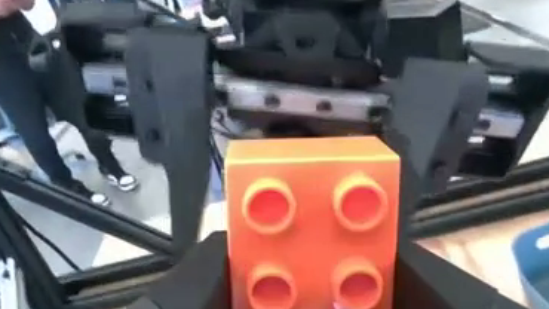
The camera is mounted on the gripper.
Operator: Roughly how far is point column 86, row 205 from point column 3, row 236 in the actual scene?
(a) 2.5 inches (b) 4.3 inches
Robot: (b) 4.3 inches
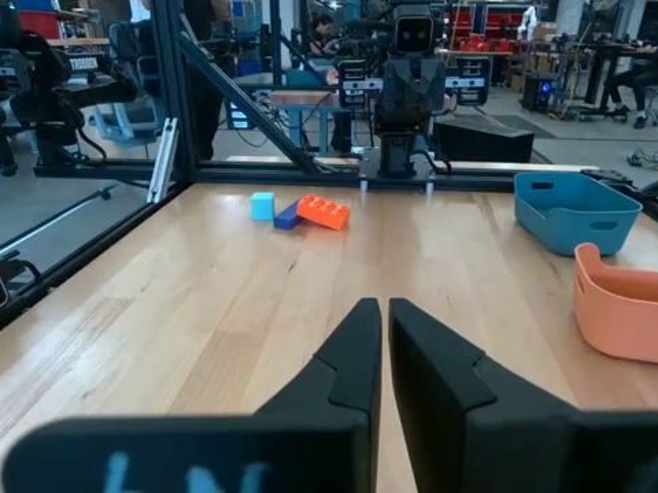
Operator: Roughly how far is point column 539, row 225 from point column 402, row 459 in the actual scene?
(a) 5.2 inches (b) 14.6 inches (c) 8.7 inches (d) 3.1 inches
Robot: (b) 14.6 inches
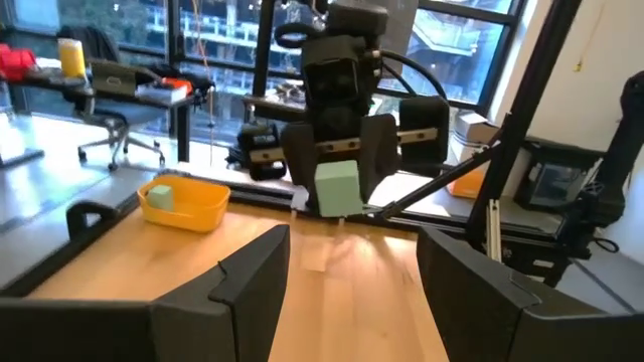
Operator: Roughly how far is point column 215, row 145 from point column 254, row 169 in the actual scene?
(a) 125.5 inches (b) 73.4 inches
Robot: (a) 125.5 inches
